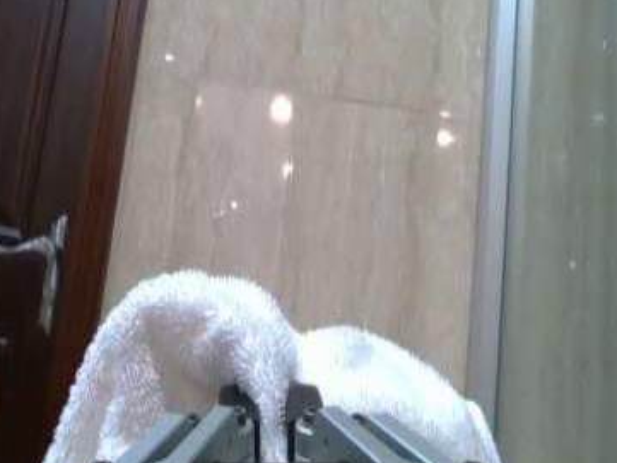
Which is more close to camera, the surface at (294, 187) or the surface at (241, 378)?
surface at (241, 378)
